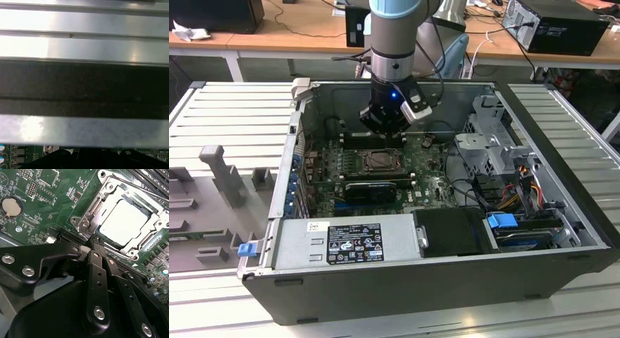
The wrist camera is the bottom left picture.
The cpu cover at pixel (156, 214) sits 148 millimeters from the camera.
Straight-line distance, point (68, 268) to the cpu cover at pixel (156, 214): 111 millimeters.
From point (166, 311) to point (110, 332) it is 48 millimeters.
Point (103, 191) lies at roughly 139 millimeters from the camera.
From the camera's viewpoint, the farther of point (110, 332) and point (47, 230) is point (47, 230).
